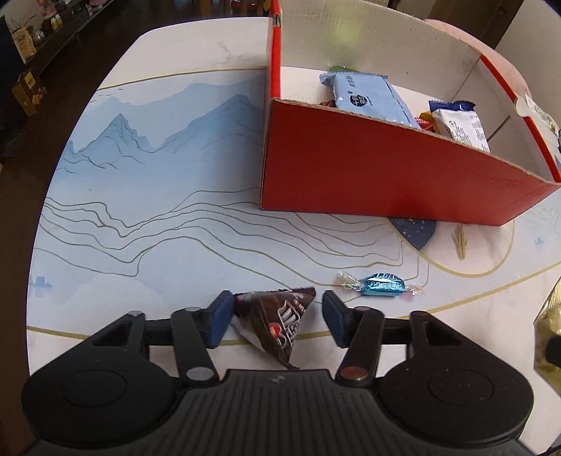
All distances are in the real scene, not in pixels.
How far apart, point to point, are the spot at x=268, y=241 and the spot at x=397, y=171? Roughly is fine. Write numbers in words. Ten centimetres
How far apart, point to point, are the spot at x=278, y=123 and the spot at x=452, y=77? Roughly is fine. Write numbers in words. Thirty-three centimetres
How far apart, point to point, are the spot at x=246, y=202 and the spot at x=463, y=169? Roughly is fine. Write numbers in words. Sixteen centimetres
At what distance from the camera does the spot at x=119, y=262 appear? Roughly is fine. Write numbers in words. Eighteen centimetres
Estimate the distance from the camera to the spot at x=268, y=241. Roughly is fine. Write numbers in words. Twenty centimetres
